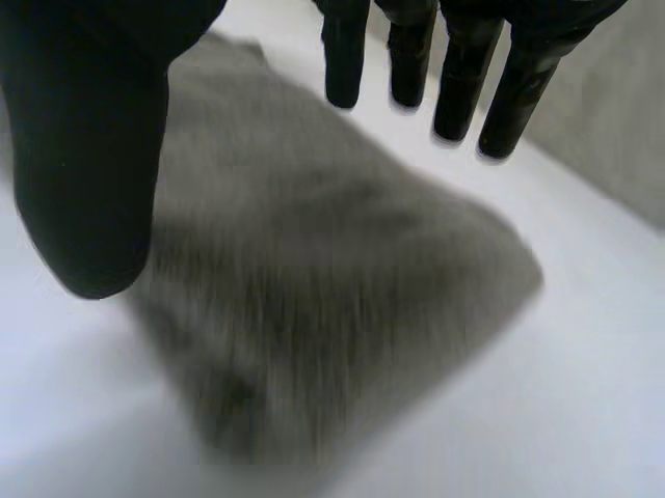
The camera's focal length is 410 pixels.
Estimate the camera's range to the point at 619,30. 54.0 cm
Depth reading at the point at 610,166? 57.2 cm
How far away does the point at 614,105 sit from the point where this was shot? 55.7 cm
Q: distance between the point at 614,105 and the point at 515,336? 40.7 cm
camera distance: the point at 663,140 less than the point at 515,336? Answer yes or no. no
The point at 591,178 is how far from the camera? 59.0 cm
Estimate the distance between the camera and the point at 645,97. 53.2 cm
